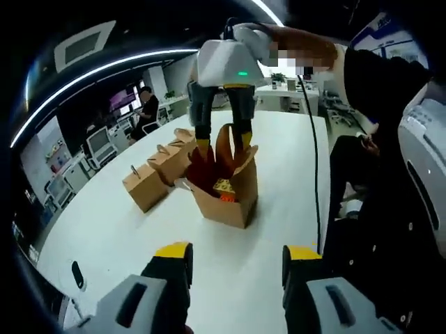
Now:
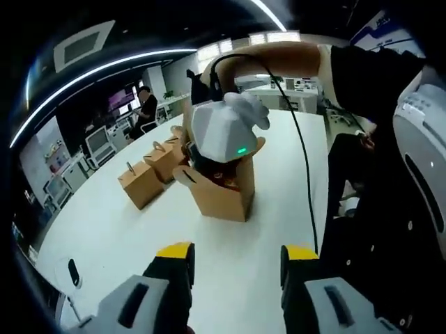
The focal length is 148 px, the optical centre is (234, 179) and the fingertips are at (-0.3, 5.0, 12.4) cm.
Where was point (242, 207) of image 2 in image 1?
[241, 216]
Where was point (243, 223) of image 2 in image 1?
[244, 229]
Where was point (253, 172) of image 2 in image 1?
[256, 176]
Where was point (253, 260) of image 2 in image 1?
[254, 264]
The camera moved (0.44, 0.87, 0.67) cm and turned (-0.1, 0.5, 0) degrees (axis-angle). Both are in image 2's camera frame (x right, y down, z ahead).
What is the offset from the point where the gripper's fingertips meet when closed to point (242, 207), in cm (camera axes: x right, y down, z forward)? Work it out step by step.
In image 1: (241, 216)
Lens distortion: small
Without the rotation = (241, 216) rotated by (0.1, -0.5, 0) degrees = (240, 216)
Parallax in y = 216 - 207 = 9 px, too small to triangulate
Depth by eye ≈ 25.2 cm
Right of the camera = (x - centre x) * depth / focal length = (242 - 234) * 25.2 / 148 = 1.4 cm
Down from the camera = (y - centre y) * depth / focal length = (207 - 179) * 25.2 / 148 = 4.8 cm
From the fingertips = (right, down, depth) - fingertips = (1.4, 4.8, 25.2) - (-0.3, 5.0, 12.4) = (1.7, -0.2, 12.8) cm
Between the fingers? no
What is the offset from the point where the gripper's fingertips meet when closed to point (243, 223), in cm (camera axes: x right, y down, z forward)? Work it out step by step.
In image 1: (244, 229)
Lens distortion: small
Without the rotation = (244, 229) rotated by (0.1, -0.5, 0) degrees = (243, 229)
Parallax in y = 229 - 223 = 6 px, too small to triangulate
Depth by eye ≈ 27.8 cm
Right of the camera ≈ 1.8 cm
Down from the camera ≈ 8.5 cm
From the fingertips = (right, down, depth) - fingertips = (1.8, 8.5, 27.8) - (-0.3, 5.0, 12.4) = (2.1, 3.5, 15.4) cm
Between the fingers? no
